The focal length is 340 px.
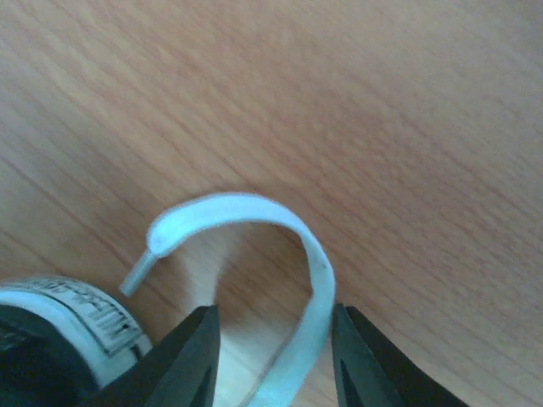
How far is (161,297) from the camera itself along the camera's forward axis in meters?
0.102

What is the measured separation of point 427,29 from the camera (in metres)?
0.085

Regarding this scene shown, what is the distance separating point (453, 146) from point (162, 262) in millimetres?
88

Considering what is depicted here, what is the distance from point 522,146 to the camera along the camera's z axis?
0.087 metres

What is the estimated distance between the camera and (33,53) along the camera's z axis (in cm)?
9.4

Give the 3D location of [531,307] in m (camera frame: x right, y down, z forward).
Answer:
(0.073, 0.029, 0.093)

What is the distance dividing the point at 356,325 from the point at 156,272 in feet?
0.197

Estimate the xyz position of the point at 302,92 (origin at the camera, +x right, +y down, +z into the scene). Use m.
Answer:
(0.008, -0.030, 0.090)

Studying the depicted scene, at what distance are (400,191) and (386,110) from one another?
0.022 meters

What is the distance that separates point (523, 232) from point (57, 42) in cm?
14.0

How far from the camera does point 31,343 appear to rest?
7.3 cm

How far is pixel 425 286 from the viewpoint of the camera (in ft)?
0.310

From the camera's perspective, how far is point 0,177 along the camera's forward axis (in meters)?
0.101

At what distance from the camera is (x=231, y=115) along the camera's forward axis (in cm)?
9.2

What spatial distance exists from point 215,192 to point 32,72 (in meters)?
0.063

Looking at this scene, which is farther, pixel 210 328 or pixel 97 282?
pixel 97 282

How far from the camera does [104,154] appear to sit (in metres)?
0.097

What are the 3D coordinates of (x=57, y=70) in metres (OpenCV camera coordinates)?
(-0.061, -0.038, 0.095)

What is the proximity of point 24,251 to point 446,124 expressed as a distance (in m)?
0.130
